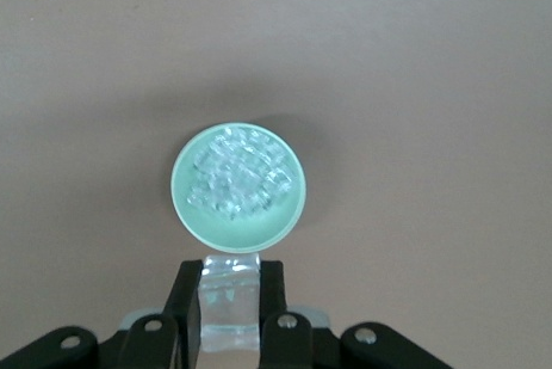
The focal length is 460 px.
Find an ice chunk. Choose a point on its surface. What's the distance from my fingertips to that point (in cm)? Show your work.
Where the fingertips would meet: pixel (231, 285), depth ≈ 16.4 cm
Ice chunk: pixel (230, 306), depth ≈ 14.4 cm
Ahead = object depth - fingertip depth = 14.4 - 16.4 = -2.0 cm
Right of the fingertips ≈ 0.1 cm
Down from the fingertips ≈ -0.1 cm
Straight-line distance = √(ahead² + right² + down²) = √((-2.0)² + 0.1² + (-0.1)²) = 2.0 cm
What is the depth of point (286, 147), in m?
0.46
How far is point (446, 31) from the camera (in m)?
0.49
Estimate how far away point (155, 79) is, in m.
0.50
